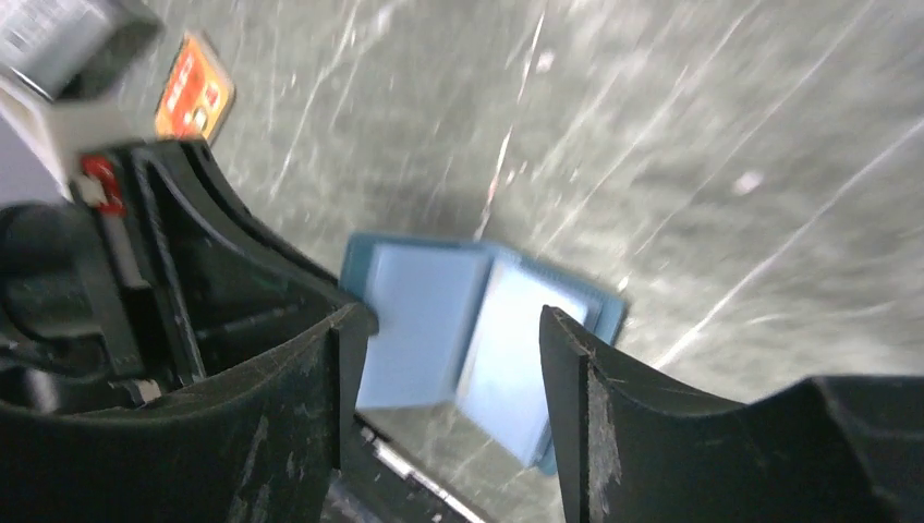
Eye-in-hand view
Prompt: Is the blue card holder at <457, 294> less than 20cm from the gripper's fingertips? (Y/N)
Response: Y

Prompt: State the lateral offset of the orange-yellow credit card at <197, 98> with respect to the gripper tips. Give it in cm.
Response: left by 23.5cm

